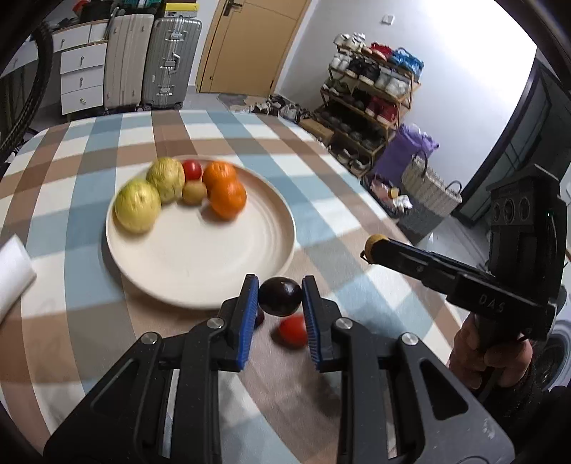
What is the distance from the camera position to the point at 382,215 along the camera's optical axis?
1.468 feet

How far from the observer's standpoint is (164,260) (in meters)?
0.215

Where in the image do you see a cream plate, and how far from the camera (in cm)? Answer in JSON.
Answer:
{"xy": [200, 250], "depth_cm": 24.2}

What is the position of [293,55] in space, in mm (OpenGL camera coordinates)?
(211, 2504, -2547)

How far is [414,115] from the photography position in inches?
60.43

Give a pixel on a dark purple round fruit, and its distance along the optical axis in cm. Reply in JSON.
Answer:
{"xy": [280, 298], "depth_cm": 11.3}

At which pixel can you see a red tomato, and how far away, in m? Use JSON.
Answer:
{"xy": [192, 170], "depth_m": 0.283}

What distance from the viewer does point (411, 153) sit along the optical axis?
1304 millimetres

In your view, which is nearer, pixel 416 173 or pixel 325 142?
pixel 416 173

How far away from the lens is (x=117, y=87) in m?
1.203

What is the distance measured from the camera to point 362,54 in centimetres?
134.5

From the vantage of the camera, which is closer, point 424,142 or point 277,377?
point 277,377

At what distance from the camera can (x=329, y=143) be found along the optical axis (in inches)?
73.07

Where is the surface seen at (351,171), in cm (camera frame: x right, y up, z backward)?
(62.5, 46.8, -180.7)

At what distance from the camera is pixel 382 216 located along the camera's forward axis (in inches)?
17.56

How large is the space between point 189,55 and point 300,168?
186.8cm

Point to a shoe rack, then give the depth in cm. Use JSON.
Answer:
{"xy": [371, 93], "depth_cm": 156.0}

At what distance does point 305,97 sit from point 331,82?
891 mm

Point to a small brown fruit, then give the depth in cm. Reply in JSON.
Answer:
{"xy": [195, 193], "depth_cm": 26.7}

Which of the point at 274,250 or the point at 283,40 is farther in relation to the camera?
the point at 283,40

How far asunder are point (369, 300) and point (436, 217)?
3.896 ft

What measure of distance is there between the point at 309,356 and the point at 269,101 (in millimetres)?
2881
